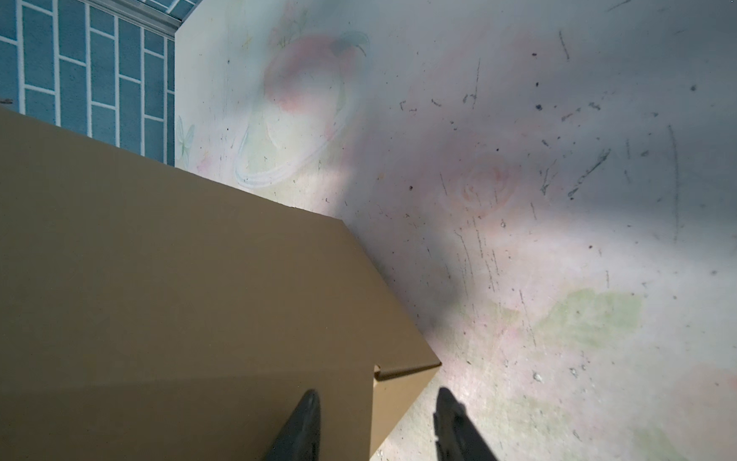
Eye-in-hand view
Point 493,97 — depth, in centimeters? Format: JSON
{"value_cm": 18.7}
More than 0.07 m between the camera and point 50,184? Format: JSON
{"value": true}
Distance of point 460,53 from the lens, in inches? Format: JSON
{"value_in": 8.0}
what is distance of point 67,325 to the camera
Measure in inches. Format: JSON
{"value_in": 2.8}
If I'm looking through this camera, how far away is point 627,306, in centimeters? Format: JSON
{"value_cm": 14.3}
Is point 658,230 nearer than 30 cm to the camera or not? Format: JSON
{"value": true}
